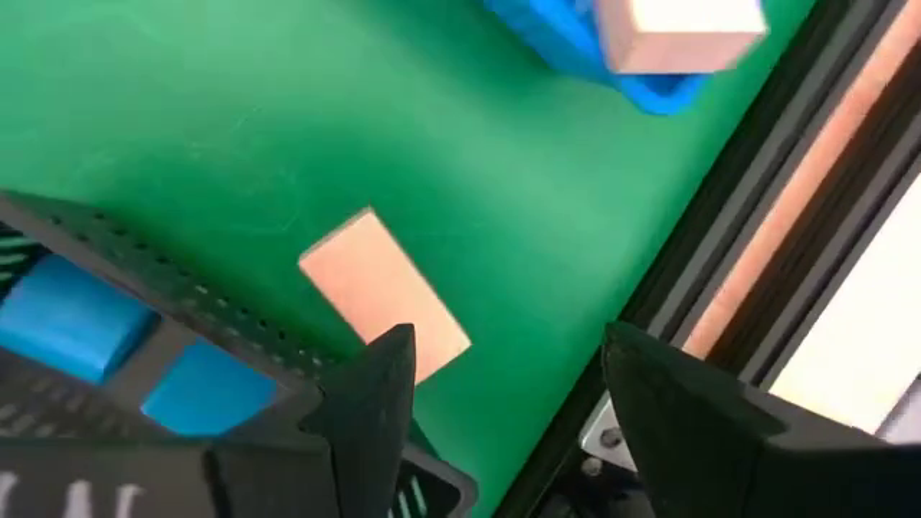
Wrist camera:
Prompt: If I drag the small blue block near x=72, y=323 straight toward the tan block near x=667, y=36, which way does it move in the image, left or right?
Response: Right

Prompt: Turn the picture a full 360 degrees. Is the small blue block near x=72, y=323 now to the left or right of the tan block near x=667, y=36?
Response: Left

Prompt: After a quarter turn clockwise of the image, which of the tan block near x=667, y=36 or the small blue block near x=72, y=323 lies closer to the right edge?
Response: The tan block

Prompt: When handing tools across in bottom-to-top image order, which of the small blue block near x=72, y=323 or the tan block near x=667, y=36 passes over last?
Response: The tan block

